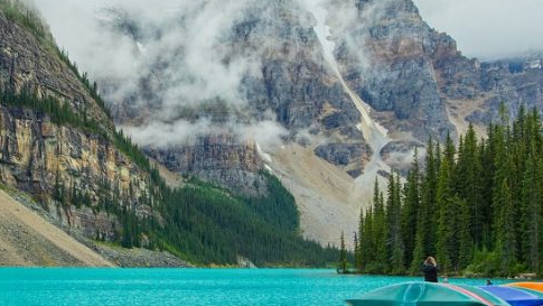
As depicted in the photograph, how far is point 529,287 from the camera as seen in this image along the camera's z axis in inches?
1176

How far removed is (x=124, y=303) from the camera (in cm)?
6382

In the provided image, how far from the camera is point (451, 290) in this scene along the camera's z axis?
2807 centimetres

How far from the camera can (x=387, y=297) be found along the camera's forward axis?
3042 centimetres

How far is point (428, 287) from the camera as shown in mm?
28758

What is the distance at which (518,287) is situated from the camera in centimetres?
3001

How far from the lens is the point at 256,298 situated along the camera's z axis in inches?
3013
